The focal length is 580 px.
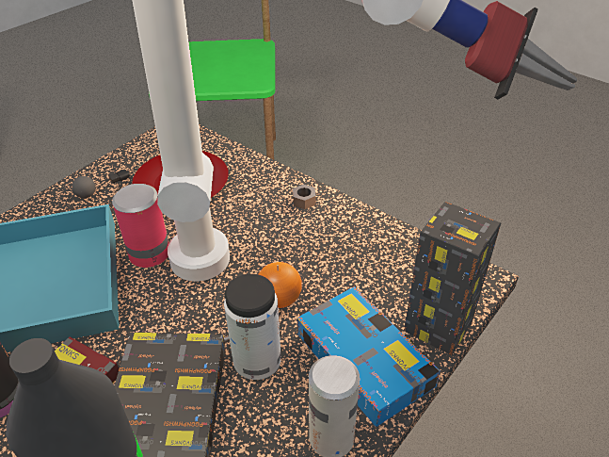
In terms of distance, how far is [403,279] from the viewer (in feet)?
2.894

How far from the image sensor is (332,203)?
1.015m

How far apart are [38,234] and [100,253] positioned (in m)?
0.120

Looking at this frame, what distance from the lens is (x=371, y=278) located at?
88.4cm

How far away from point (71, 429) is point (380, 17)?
0.537 m

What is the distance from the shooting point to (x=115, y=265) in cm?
89.7

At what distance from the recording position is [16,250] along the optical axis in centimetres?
93.2

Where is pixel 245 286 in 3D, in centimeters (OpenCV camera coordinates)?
(-7.0, 6.9, 68.4)

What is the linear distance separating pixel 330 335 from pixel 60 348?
35.7cm

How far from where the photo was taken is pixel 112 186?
105.8 cm

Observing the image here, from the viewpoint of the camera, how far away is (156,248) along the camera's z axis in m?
0.881

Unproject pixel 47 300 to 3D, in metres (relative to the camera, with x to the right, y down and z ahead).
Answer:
(-0.382, 0.107, 0.853)

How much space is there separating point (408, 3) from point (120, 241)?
0.578 meters

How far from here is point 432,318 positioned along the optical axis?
759 millimetres

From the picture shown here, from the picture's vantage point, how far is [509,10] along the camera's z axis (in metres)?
0.714

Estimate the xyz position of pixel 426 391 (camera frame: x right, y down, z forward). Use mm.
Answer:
(153, 203, 735)
